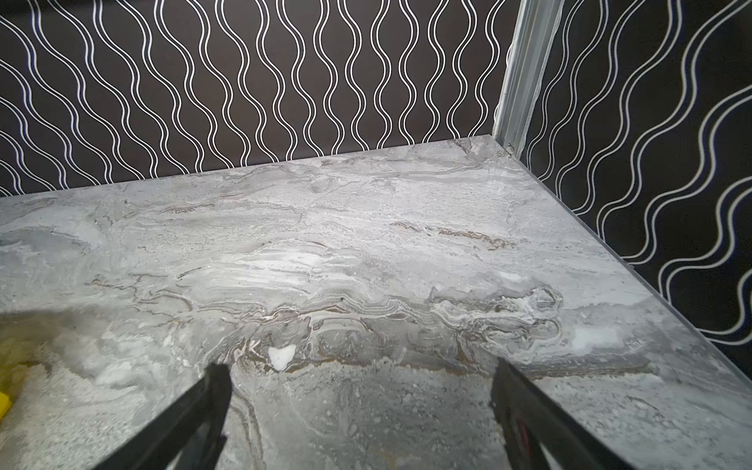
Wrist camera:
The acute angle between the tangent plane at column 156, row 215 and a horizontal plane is 0°.
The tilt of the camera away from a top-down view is 47°.
